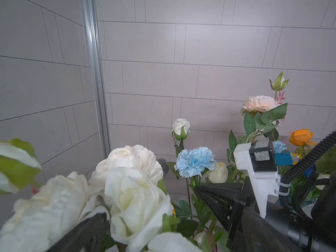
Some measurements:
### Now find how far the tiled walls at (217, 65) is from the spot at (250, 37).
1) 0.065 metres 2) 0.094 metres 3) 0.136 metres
3

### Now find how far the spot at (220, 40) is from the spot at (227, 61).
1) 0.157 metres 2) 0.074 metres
2

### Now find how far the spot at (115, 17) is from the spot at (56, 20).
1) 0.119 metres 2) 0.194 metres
2

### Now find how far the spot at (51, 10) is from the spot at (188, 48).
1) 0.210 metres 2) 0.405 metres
2

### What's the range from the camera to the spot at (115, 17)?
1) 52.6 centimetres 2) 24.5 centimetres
1

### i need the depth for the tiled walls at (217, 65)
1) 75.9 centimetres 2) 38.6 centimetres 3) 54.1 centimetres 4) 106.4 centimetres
3

